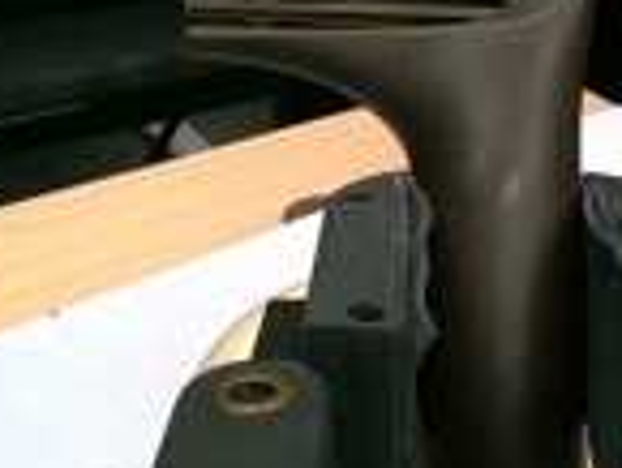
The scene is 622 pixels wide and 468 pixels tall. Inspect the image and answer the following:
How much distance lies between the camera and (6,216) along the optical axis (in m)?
0.421

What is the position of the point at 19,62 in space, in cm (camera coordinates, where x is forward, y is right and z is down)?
(99.7, -29.1, -17.4)

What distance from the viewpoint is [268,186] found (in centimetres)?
46.4

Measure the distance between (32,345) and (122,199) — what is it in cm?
12.6

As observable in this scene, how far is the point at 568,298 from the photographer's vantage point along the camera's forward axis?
98mm

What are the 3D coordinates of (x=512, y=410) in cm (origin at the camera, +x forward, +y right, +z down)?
(9.4, 2.1, 1.8)

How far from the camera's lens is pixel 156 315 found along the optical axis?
34.7cm

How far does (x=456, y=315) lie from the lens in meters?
0.098

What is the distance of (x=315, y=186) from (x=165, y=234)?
8.3 centimetres

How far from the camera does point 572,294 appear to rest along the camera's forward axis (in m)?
0.099

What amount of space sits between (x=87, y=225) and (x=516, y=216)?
1.123 ft

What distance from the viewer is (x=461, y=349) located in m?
0.097

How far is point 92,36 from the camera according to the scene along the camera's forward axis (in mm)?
1063

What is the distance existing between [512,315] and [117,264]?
31.7 centimetres

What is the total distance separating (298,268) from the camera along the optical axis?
377 mm

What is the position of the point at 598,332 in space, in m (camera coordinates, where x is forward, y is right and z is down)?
(0.094, 0.030, 0.010)
